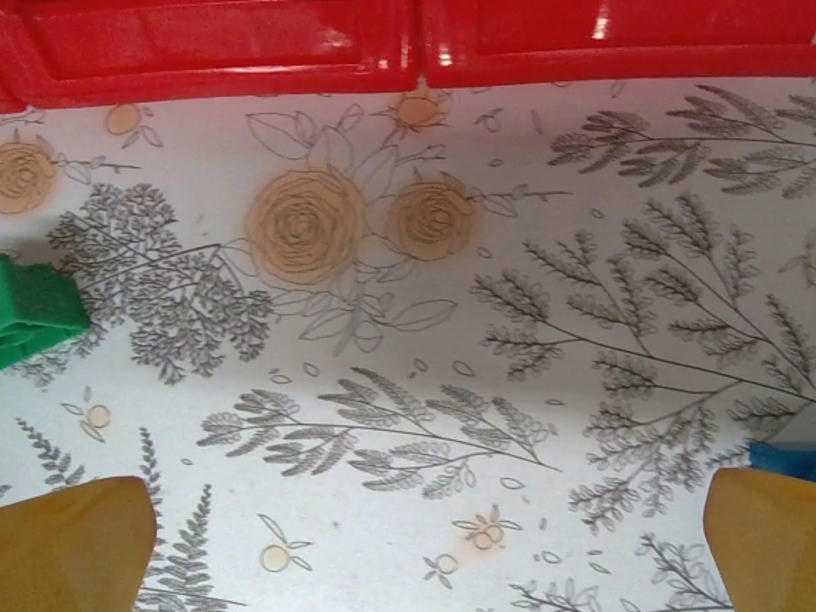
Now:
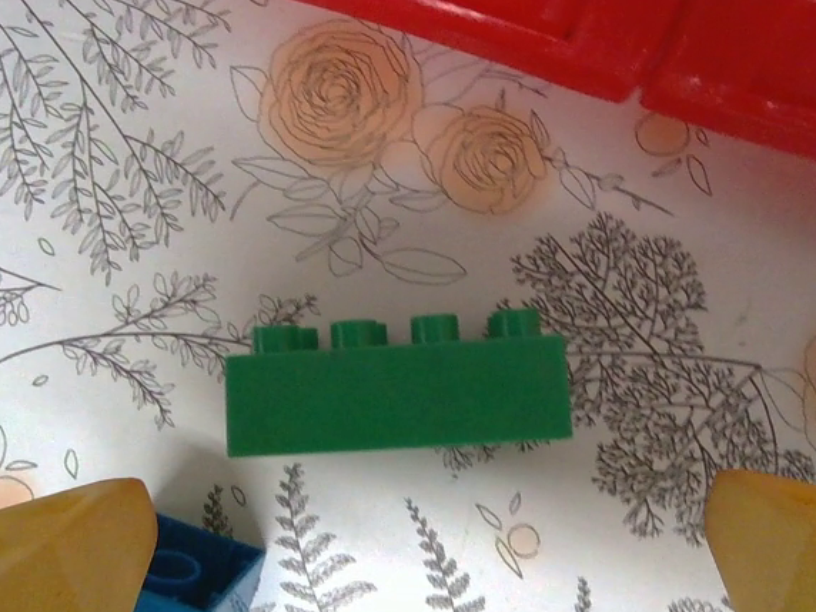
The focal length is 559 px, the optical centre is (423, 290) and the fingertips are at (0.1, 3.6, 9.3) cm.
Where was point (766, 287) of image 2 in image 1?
[211, 191]
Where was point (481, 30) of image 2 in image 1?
out of view
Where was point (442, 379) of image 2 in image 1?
out of view
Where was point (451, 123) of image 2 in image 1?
out of view
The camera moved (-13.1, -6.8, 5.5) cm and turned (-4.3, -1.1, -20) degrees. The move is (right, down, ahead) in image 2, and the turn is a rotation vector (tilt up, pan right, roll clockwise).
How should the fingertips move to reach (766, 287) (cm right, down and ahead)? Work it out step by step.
In image 1: (211, 191)
Lens distortion: small
With the camera's turn undone = (211, 191) rotated by (4.3, 1.1, 20) degrees = (273, 82)
Disparity in x = 273 - 766 = -493 px
Pixels from centre = 273 - 423 = -150 px
Depth = (focal length * move right - pixels from centre * move ahead) / disparity = (559 * (-13.1) - (-150) * 5.5) / (-493) = (-7322.9 - (-825)) / (-493) = -6497.9 / (-493) = 13.2 cm
Right of the camera = (x - centre x) * depth / focal length = (766 - 423) * 13.2 / 559 = 8.1 cm
Down from the camera = (y - centre y) * depth / focal length = (287 - 290) * 13.2 / 559 = -0.1 cm
From the fingertips = (right, down, depth) - fingertips = (8.1, -0.1, 13.2) - (0.1, 3.6, 9.3) = (8.0, -3.7, 3.9) cm
Between the fingers? no
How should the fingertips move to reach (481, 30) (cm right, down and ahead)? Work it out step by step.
In image 1: out of view, so can't triangulate
Depth by eye ~ 10.8 cm
Right of the camera = (x - centre x) * depth / focal length = (481 - 423) * 10.8 / 559 = 1.1 cm
Down from the camera = (y - centre y) * depth / focal length = (30 - 290) * 10.8 / 559 = -5.0 cm
From the fingertips = (right, down, depth) - fingertips = (1.1, -5.0, 10.8) - (0.1, 3.6, 9.3) = (1.0, -8.6, 1.5) cm
Between the fingers? no
